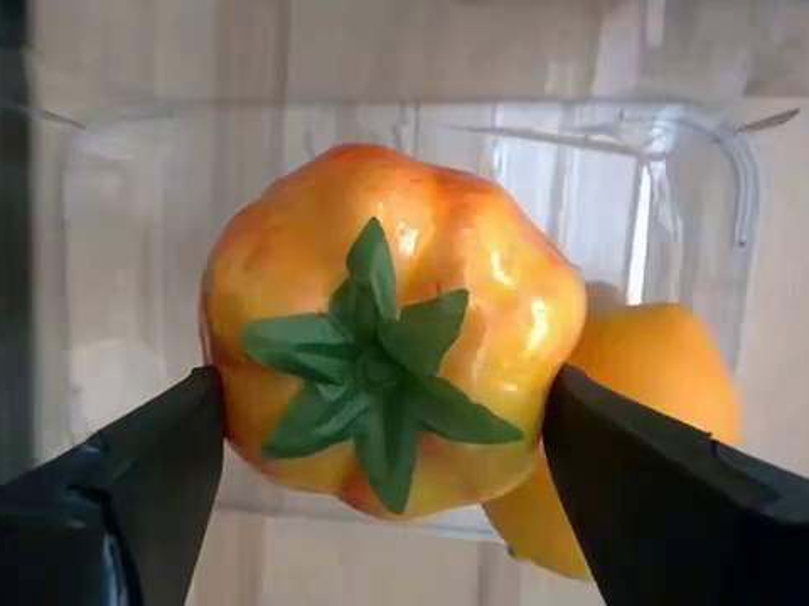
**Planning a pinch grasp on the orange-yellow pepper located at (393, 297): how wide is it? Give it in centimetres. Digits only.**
6.4

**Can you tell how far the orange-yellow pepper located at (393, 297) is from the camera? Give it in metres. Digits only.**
0.090

